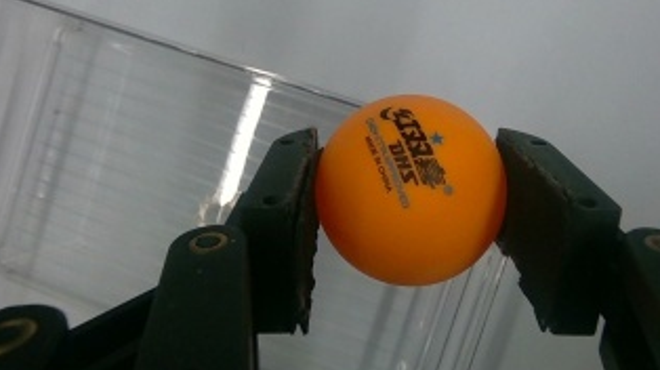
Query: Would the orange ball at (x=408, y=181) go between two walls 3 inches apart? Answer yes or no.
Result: yes
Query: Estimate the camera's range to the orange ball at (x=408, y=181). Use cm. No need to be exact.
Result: 7 centimetres
